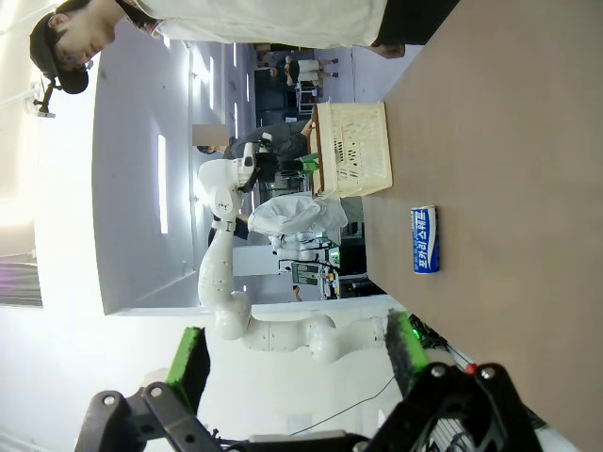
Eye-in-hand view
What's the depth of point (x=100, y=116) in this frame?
2.15 m
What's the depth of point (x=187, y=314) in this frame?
2.13 m
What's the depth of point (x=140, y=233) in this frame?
2.83 m
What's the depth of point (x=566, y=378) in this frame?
0.27 m
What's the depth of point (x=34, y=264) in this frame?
2.20 m
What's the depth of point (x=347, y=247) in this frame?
3.28 m
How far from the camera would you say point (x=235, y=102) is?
6.16 m
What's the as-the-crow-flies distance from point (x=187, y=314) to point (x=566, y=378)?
2.18 m
